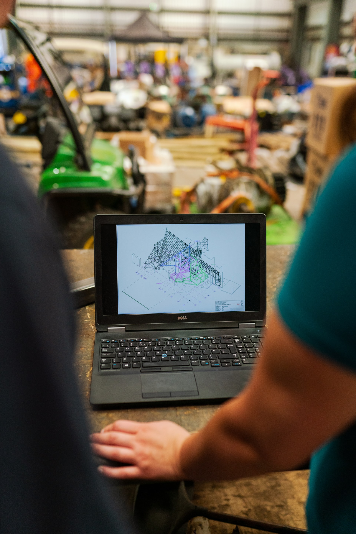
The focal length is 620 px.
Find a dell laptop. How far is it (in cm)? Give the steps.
Location: (176, 306)
Opposite edges: (140, 404), (212, 215)
Span in the image = sqrt((212 - 140)^2 + (404 - 215)^2) = 202 px
Physical span: about 46.2 cm
Distance = focal length * physical span / span in the image = 620 * 46.2 / 202 = 141.8 cm
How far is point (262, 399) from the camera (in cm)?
98.8
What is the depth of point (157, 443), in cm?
116.1
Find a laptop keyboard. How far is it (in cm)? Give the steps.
Location: (179, 353)
Opposite edges: (101, 356), (261, 350)
Span in the image = sqrt((261 - 101)^2 + (356 - 350)^2) = 160 px
Physical span: about 35.1 cm
Distance = focal length * physical span / span in the image = 620 * 35.1 / 160 = 136.0 cm
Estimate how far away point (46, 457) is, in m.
0.90
